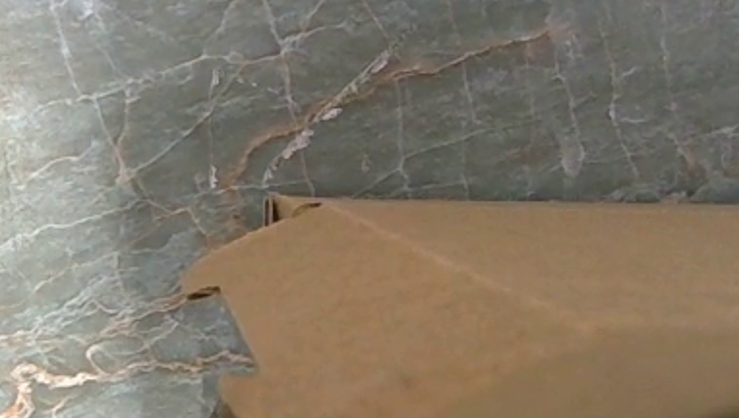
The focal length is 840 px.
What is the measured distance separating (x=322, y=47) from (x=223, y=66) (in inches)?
0.68

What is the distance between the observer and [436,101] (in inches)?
6.07

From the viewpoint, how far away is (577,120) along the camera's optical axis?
0.533 ft

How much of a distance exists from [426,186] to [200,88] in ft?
0.148

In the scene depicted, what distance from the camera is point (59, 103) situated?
0.448 feet

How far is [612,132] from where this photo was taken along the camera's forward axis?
6.50 inches

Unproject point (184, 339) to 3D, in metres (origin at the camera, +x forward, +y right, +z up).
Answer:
(0.153, -0.035, -0.025)

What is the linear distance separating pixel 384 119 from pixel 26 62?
2.42 inches

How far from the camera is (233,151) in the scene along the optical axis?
147 millimetres

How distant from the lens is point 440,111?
155 millimetres

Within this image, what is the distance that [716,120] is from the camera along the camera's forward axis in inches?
6.71

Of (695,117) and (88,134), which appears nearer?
(88,134)

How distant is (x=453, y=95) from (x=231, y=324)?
0.058m

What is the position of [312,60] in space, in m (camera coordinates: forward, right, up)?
(0.146, -0.010, 0.025)

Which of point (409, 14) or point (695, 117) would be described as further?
point (695, 117)

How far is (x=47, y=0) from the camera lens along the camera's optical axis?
13.2cm

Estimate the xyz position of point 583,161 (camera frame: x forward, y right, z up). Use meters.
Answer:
(0.165, 0.040, 0.008)

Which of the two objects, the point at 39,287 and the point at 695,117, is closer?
the point at 39,287

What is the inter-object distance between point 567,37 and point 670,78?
2.3 cm

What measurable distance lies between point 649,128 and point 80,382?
11.8cm

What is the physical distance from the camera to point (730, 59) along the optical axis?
0.549 ft
